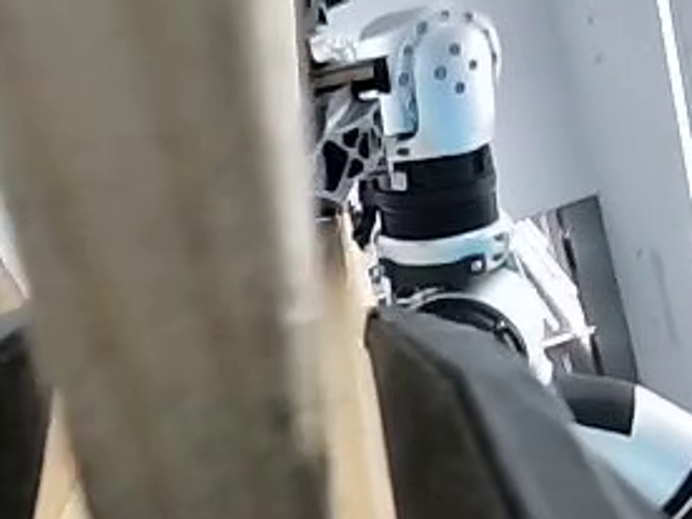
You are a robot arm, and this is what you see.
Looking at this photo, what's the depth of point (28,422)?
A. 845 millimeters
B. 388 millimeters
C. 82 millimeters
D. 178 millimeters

C. 82 millimeters

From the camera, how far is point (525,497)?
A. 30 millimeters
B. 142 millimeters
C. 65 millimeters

C. 65 millimeters

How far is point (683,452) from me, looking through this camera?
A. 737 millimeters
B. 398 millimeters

B. 398 millimeters

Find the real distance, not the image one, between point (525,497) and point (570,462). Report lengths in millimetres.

6 millimeters.

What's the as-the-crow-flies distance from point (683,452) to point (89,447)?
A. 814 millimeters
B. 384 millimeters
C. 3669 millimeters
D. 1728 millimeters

B. 384 millimeters

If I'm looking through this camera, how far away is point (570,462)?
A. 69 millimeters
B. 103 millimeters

A. 69 millimeters

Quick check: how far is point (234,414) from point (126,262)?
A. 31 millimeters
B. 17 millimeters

B. 17 millimeters

